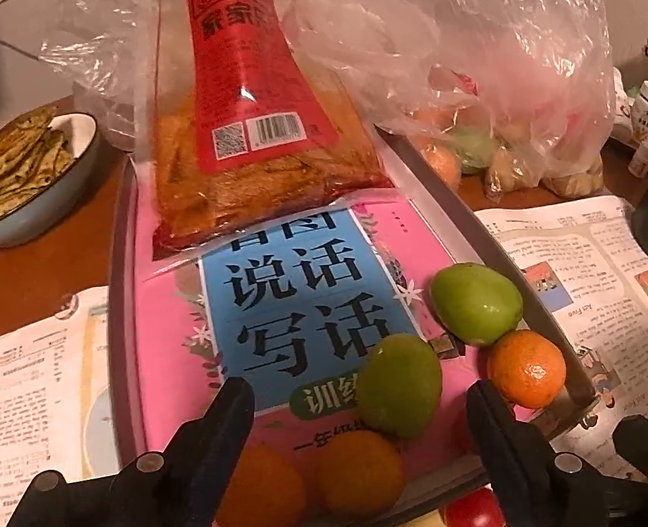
Input: Point to a green fruit.
Output: 400,385
Input: the depth at the plastic bag seen at 498,61?
Output: approx. 23.4 cm
Input: whether pixel 550,476 is farther from the viewer than pixel 217,232
Reply YES or NO.
Output: NO
